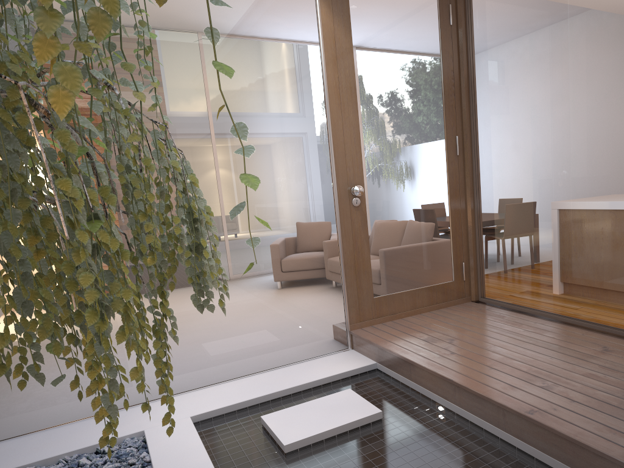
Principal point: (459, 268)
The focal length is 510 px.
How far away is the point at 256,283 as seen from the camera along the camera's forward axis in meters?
3.22

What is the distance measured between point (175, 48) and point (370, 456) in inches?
96.2

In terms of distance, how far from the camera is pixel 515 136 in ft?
11.9

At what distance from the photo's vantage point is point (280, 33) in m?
3.14

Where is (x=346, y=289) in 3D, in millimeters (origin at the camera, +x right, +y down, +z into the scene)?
(-763, 147, 3572)

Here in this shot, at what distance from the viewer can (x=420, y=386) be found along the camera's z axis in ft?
9.52

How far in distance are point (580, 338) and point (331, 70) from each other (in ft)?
7.73

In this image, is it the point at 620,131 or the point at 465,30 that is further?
the point at 465,30

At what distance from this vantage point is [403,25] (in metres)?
3.62

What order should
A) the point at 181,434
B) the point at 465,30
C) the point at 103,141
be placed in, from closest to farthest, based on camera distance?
1. the point at 103,141
2. the point at 181,434
3. the point at 465,30

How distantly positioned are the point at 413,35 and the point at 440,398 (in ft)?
8.40

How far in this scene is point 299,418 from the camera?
8.53 feet

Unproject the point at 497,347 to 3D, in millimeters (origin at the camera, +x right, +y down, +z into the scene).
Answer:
(254, 469, 3044)

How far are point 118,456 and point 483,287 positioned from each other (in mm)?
2622

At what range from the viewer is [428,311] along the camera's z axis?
3.98m

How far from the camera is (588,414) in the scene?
2.13 m

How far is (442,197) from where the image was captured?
3968 mm

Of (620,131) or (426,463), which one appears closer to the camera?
(426,463)

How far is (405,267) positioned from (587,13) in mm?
2043

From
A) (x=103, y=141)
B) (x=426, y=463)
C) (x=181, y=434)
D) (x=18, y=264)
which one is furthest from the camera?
(x=181, y=434)

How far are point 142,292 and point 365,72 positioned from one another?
1947 millimetres

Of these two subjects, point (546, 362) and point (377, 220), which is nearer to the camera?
point (546, 362)

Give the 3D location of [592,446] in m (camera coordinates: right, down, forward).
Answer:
(0.51, 0.65, 1.88)
